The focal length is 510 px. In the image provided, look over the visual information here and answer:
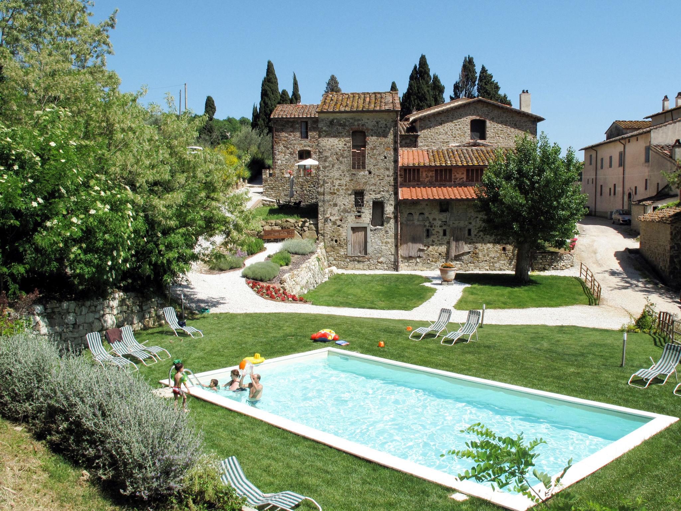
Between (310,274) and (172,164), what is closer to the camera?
(172,164)

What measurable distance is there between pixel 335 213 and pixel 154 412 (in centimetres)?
2430

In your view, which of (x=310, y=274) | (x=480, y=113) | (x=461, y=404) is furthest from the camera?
(x=480, y=113)

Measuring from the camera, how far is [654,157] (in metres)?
38.7

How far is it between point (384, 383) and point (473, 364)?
8.02 feet

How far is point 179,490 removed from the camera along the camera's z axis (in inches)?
248

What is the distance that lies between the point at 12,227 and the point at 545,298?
71.1 ft

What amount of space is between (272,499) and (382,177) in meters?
25.1

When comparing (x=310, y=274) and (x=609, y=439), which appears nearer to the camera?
(x=609, y=439)

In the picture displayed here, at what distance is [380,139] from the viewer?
98.0 ft

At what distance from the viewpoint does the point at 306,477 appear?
7566 mm

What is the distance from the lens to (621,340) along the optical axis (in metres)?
16.1

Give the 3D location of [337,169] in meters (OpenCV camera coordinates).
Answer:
(-0.17, -5.04, 30.22)

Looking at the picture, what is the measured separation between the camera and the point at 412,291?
1010 inches

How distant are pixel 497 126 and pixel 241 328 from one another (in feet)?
95.1

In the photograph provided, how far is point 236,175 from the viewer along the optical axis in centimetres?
1955

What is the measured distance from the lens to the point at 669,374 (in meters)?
11.8

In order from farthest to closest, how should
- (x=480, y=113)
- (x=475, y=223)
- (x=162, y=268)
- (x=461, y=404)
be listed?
(x=480, y=113) > (x=475, y=223) > (x=162, y=268) > (x=461, y=404)

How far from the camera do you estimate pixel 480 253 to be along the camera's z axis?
30625 millimetres

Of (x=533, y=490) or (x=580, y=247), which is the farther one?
(x=580, y=247)

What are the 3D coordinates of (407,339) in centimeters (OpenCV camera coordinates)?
(207, 258, 1582)

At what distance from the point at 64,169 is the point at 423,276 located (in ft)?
65.9

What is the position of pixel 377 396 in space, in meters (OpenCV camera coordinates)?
(0.88, 3.34, 12.17)
